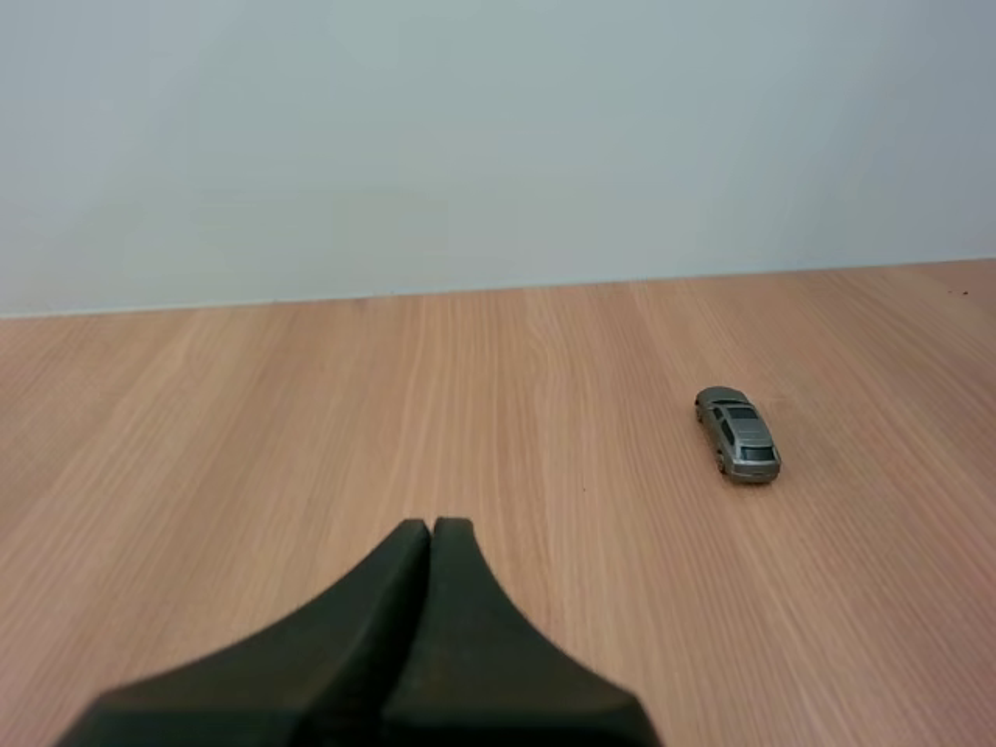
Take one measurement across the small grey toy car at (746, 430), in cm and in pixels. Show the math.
Real span ~ 2.8 cm
Opposite edges: (713, 445), (765, 423)
Span in pixels = sqrt((765 - 713)**2 + (445 - 423)**2) = 56 px
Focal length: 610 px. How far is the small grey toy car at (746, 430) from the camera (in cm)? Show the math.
Depth = focal length * real span / span in pixels = 610 * 2.8 / 56 = 30.5 cm
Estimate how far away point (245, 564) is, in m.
0.274
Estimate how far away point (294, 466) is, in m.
0.327
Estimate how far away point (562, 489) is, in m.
0.304
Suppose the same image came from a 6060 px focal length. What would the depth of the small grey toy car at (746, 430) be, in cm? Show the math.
Depth = focal length * real span / span in pixels = 6060 * 2.8 / 56 = 303.0 cm
